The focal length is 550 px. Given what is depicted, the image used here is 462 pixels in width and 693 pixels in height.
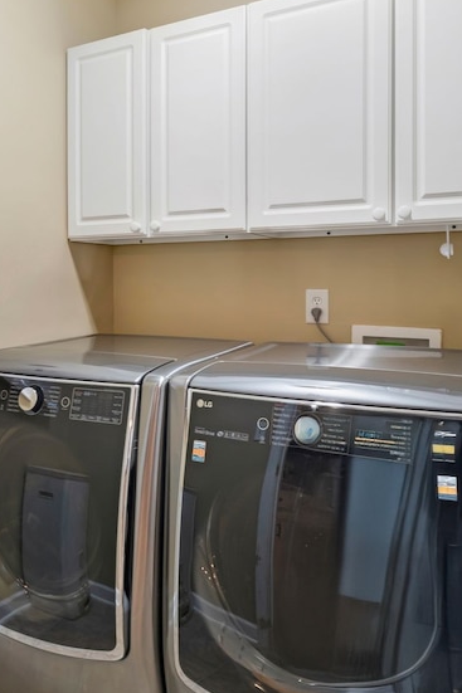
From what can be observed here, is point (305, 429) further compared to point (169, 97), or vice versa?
point (169, 97)

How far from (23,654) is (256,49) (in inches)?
77.1

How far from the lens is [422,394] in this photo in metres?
1.19

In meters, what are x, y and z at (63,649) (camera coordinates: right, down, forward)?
(-0.44, 0.77, 1.48)

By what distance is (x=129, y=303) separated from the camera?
2433mm

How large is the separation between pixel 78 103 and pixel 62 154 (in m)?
0.21

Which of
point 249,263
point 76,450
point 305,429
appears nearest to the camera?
point 305,429

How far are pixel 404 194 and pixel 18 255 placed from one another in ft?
4.32

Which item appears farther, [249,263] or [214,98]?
[249,263]

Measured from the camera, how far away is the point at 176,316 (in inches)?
92.0

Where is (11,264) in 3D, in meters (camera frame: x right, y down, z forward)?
(-0.78, -0.30, 1.88)

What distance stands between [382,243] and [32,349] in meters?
1.27

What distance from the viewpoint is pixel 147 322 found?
240 centimetres

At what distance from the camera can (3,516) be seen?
1565 mm

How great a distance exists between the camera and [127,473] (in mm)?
1381

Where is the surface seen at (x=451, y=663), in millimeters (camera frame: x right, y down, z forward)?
(400, 576, 1130)

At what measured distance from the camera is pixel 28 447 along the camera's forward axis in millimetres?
1526

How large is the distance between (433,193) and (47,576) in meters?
1.51

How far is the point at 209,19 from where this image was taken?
1.80 metres

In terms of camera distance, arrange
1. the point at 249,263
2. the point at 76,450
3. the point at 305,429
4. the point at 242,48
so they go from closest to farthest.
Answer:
the point at 305,429
the point at 76,450
the point at 242,48
the point at 249,263

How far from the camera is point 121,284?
8.02 feet

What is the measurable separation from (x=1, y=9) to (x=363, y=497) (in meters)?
1.89

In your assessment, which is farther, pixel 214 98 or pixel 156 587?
pixel 214 98
